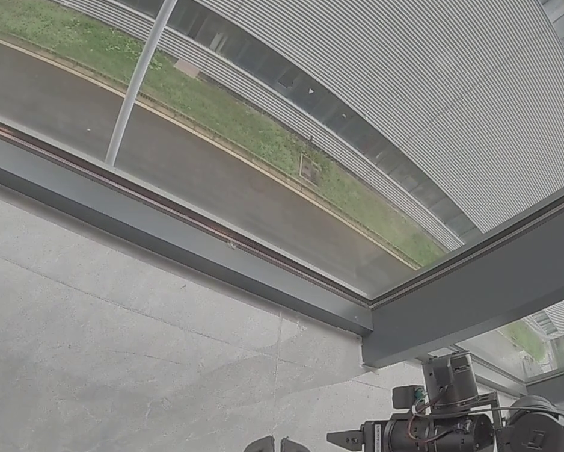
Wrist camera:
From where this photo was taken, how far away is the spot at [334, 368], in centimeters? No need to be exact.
65 centimetres
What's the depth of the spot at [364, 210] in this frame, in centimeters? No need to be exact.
58 centimetres
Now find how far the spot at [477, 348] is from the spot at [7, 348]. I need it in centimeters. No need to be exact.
134 centimetres
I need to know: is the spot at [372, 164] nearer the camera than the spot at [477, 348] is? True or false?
True
